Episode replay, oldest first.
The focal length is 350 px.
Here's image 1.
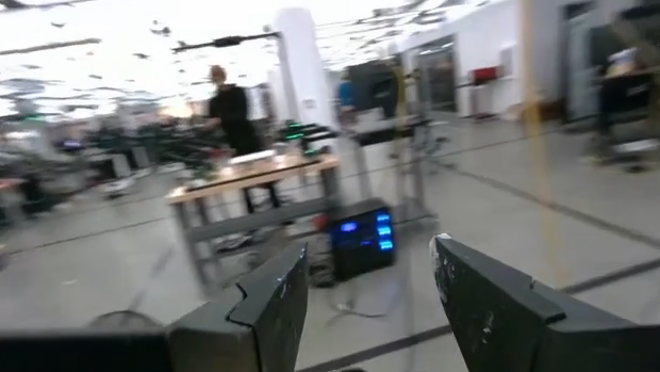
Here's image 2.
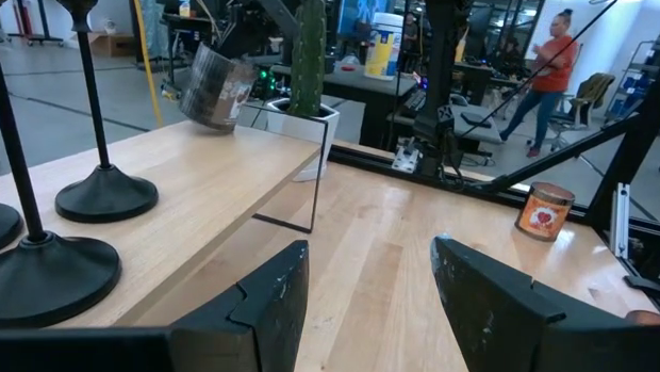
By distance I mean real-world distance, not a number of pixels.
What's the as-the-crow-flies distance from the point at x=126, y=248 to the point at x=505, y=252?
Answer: The distance is about 56 centimeters.
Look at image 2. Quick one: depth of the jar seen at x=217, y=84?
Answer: It's 42 centimeters away.
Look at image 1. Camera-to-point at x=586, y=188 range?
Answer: 354 centimeters or so.
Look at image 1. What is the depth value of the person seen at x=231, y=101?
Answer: 300 centimeters from the camera.
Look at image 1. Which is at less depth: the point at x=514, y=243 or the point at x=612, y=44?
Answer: The point at x=514, y=243, I think.
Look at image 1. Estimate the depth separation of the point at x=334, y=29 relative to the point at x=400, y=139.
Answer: Looks like 207 centimeters.
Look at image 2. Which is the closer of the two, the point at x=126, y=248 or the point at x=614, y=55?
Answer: That would be the point at x=126, y=248.
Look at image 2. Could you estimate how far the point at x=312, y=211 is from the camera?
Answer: Around 57 centimeters.
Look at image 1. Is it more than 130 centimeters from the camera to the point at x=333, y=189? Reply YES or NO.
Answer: YES
